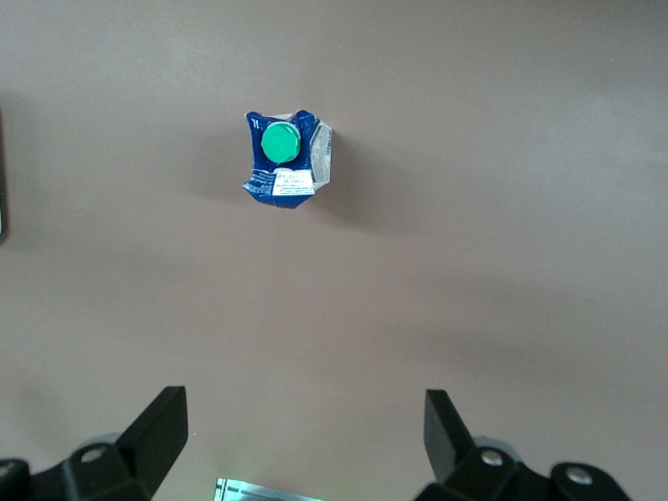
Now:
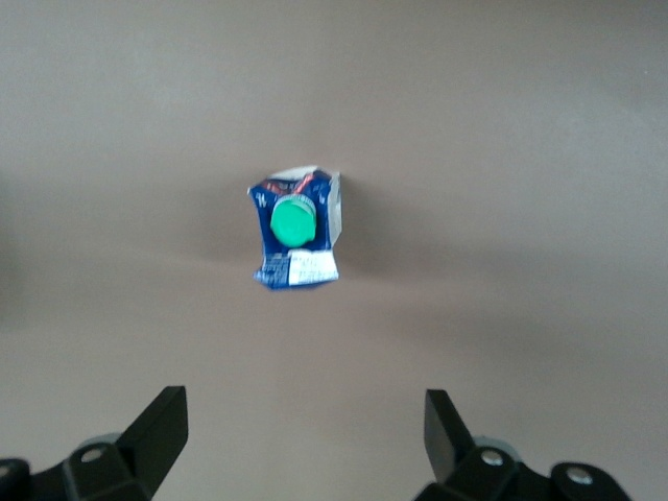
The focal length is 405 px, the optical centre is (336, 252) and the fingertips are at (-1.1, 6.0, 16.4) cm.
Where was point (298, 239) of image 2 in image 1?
[283, 157]
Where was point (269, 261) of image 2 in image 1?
[257, 175]
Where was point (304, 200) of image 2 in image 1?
[291, 126]
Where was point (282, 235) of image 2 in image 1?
[270, 152]
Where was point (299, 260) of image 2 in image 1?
[282, 176]
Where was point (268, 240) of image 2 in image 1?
[258, 156]
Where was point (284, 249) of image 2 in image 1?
[271, 167]
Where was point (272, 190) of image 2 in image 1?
[266, 117]
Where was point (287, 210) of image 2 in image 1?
[276, 132]
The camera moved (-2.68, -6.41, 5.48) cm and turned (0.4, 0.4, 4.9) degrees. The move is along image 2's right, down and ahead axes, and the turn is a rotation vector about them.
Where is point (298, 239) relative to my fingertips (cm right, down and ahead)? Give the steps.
Same point in image 1: (283, 157)
Lens distortion: small
Corrected for the turn = (283, 157) rotated by (-0.4, -0.4, -4.9) degrees = (272, 165)
Disparity in y = 165 - 239 = -74 px
Pixels from centre = 165 - 252 = -87 px
Depth = (focal length × move down - pixels from centre × move ahead) / disparity = (405 × (-6.41) - (-87) × 5.48) / (-74) = (-2596.05 - (-476.76)) / (-74) = -2119.29 / (-74) = 28.6 cm
Right of the camera = (x - centre x) × depth / focal length = (298 - 336) × 28.6 / 405 = -2.7 cm
Down from the camera = (y - centre y) × depth / focal length = (239 - 252) × 28.6 / 405 = -0.9 cm
Offset = (right, down, depth) - fingertips = (-2.7, -0.9, 28.6) - (-1.1, 6.0, 16.4) = (-1.6, -6.9, 12.2) cm
Between the fingers? no
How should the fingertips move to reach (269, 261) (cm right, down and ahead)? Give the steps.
Same point in image 1: (257, 175)
Lens distortion: small
Corrected for the turn = (257, 175) rotated by (-0.4, -0.4, -4.9) degrees = (248, 185)
Disparity in y = 185 - 261 = -76 px
Pixels from centre = 185 - 252 = -67 px
Depth = (focal length × move down - pixels from centre × move ahead) / disparity = (405 × (-6.41) - (-67) × 5.48) / (-76) = (-2596.05 - (-367.16)) / (-76) = -2228.89 / (-76) = 29.3 cm
Right of the camera = (x - centre x) × depth / focal length = (269 - 336) × 29.3 / 405 = -4.8 cm
Down from the camera = (y - centre y) × depth / focal length = (261 - 252) × 29.3 / 405 = 0.7 cm
Offset = (right, down, depth) - fingertips = (-4.8, 0.7, 29.3) - (-1.1, 6.0, 16.4) = (-3.7, -5.3, 12.9) cm
Between the fingers? no
